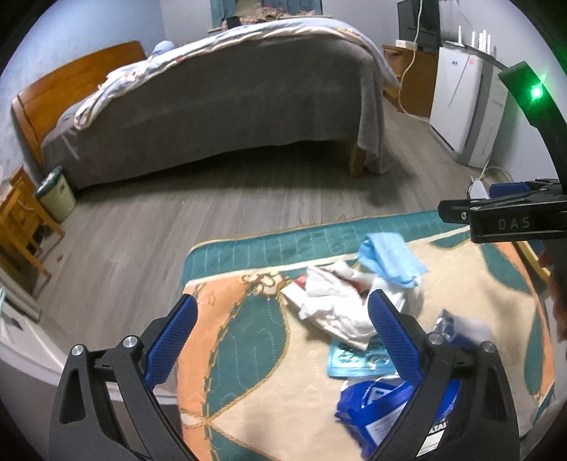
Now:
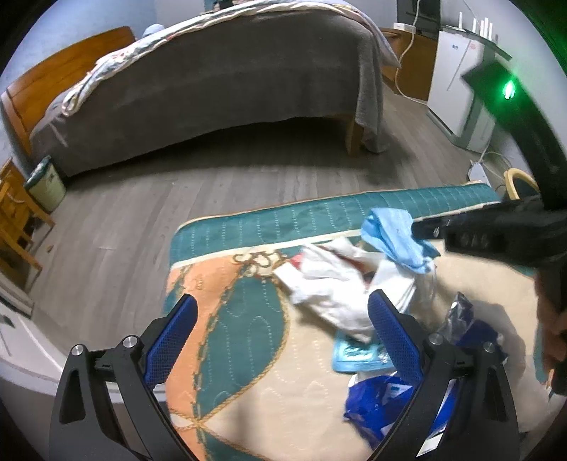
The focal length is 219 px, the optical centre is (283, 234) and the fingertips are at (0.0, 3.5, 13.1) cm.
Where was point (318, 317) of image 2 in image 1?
[321, 330]
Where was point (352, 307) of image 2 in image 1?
[352, 318]
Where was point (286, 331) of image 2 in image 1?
[287, 342]
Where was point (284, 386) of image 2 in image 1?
[283, 389]
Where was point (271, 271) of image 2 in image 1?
[277, 290]
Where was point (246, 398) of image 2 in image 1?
[250, 399]
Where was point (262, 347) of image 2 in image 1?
[266, 355]
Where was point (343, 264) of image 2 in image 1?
[342, 283]
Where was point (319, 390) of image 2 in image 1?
[314, 393]
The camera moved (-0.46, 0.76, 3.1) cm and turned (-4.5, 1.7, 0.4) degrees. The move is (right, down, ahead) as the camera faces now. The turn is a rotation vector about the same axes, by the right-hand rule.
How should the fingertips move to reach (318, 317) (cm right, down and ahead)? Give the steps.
Same point in image 1: (321, 330)
Lens distortion: small
With the camera's turn undone = (321, 330) rotated by (4.5, -1.7, -0.4) degrees = (314, 310)
Parallax in y = 310 - 317 = -7 px, too small to triangulate
Estimated depth ≈ 18.1 cm
Right of the camera ≈ 3.1 cm
Down from the camera ≈ 7.3 cm
From the fingertips = (right, down, depth) - fingertips = (3.1, 7.3, 18.1) - (0.0, 3.5, 13.1) = (3.1, 3.8, 5.0) cm
Would closing now pinch that exact spot? no
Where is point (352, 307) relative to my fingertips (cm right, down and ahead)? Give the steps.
Same point in image 1: (352, 318)
Lens distortion: small
With the camera's turn undone = (352, 318) rotated by (4.5, -1.7, -0.4) degrees = (344, 298)
Parallax in y = 298 - 307 = -9 px, too small to triangulate
Estimated depth ≈ 15.4 cm
Right of the camera ≈ 5.2 cm
Down from the camera ≈ 5.6 cm
From the fingertips = (right, down, depth) - fingertips = (5.2, 5.6, 15.4) - (0.0, 3.5, 13.1) = (5.2, 2.1, 2.3) cm
Would closing now pinch that exact spot? no
